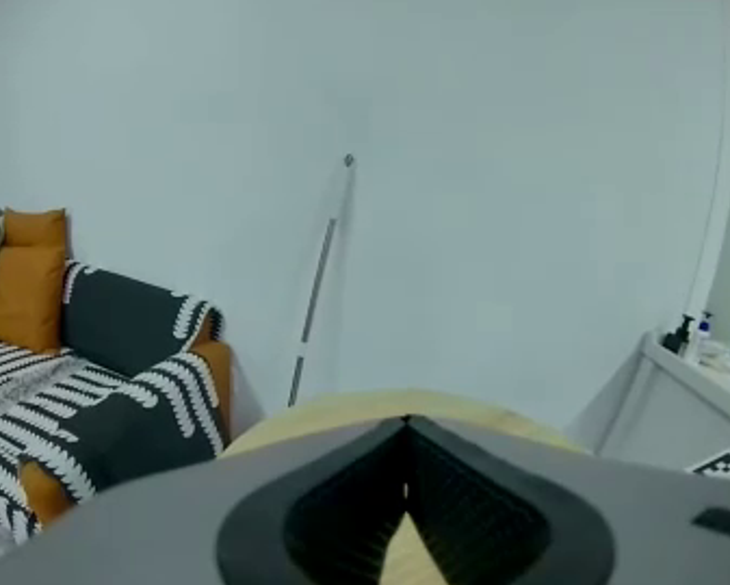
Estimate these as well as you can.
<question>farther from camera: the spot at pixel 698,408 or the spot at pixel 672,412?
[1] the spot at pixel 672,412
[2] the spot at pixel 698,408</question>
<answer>1</answer>
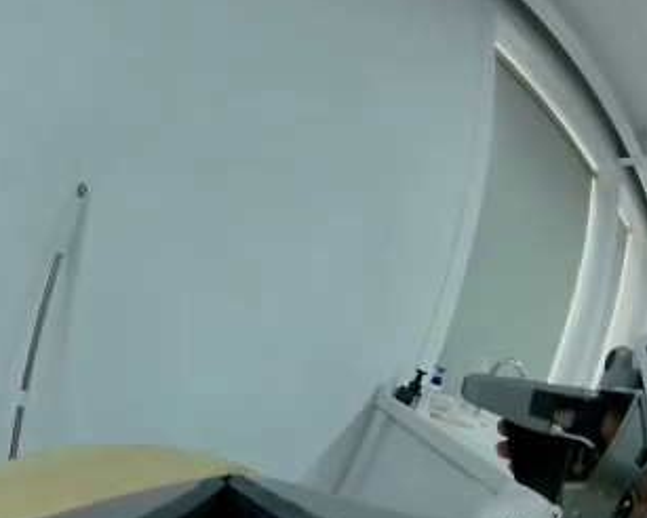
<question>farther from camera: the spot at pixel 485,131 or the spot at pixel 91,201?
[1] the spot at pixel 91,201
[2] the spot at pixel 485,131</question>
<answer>2</answer>
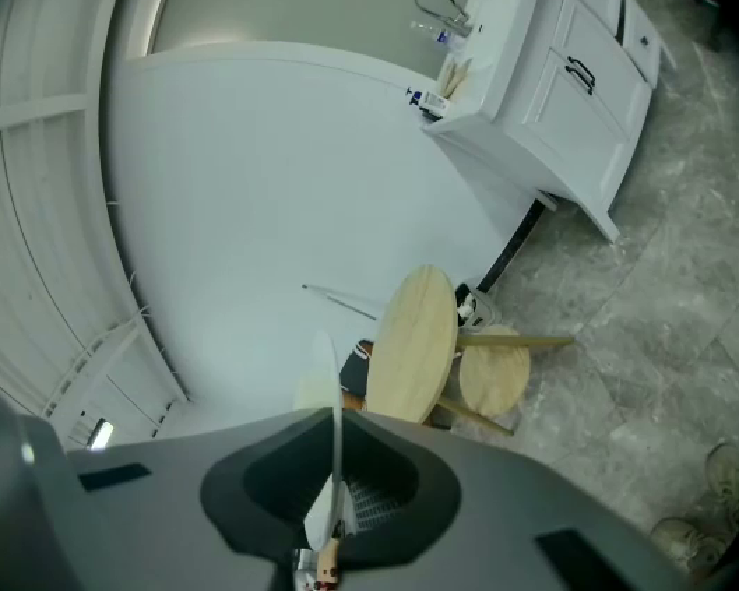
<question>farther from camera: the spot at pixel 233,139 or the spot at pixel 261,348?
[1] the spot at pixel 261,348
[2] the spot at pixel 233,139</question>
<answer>1</answer>
